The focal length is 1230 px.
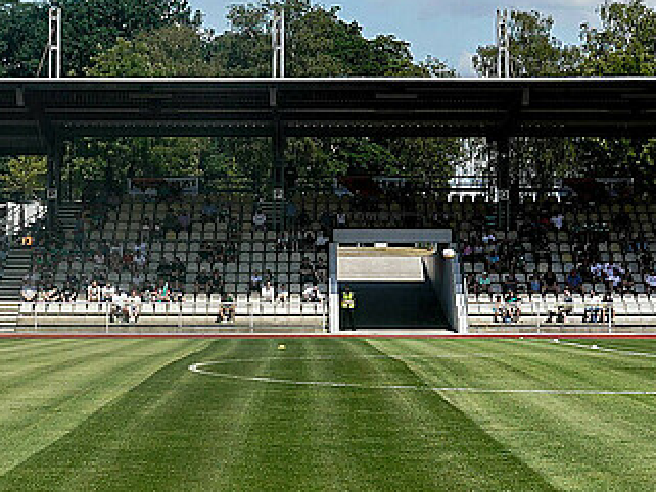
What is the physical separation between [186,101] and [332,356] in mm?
23898

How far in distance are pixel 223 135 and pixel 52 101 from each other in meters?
8.11

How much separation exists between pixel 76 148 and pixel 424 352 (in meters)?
50.1

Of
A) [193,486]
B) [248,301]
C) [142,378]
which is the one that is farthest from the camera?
[248,301]

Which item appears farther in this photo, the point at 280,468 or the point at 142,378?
the point at 142,378

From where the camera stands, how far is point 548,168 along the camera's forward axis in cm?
7147

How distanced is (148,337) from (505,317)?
1431 cm

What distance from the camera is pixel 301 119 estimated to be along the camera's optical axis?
49.6 m

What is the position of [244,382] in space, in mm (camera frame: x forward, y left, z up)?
(17509, 1178, -1945)

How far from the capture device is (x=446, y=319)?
46.4 meters

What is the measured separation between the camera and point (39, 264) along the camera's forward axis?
49.0m

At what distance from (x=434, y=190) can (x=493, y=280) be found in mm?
7948

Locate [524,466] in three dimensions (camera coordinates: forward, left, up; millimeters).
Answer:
(9437, -1519, -1705)

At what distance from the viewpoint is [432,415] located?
42.8ft

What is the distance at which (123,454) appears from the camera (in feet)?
33.6

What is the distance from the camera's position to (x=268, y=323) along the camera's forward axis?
4287 centimetres

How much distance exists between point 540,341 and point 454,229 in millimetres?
20034

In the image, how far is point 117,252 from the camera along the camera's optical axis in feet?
165

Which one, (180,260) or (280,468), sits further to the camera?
(180,260)

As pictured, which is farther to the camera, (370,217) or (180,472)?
(370,217)

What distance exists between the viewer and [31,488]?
858 centimetres

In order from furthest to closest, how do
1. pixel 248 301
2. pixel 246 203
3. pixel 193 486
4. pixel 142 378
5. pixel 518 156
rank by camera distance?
pixel 518 156 → pixel 246 203 → pixel 248 301 → pixel 142 378 → pixel 193 486

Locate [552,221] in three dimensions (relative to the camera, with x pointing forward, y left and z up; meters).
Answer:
(51.99, -9.57, 1.03)
